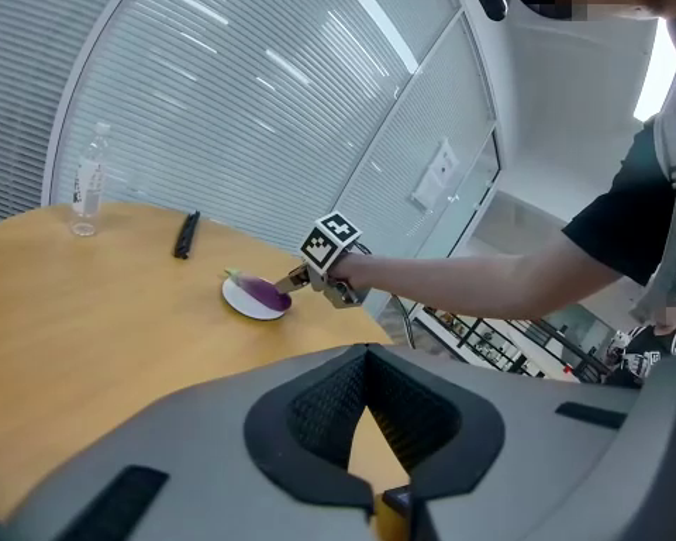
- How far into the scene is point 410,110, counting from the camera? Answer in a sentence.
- I'd estimate 868 millimetres.
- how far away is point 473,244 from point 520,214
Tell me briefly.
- Just about 1041 millimetres.
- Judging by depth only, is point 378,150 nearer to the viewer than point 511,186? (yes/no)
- Yes
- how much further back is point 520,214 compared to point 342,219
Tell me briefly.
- Close to 2530 millimetres.
